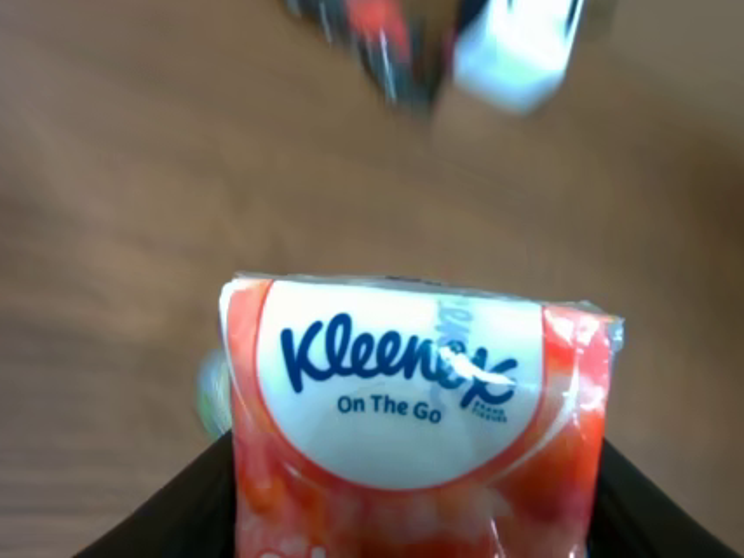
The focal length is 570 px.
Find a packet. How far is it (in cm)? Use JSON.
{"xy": [419, 389], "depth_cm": 6.8}
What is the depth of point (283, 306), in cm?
7.1
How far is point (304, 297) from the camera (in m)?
0.07
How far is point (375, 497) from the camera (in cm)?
6.8
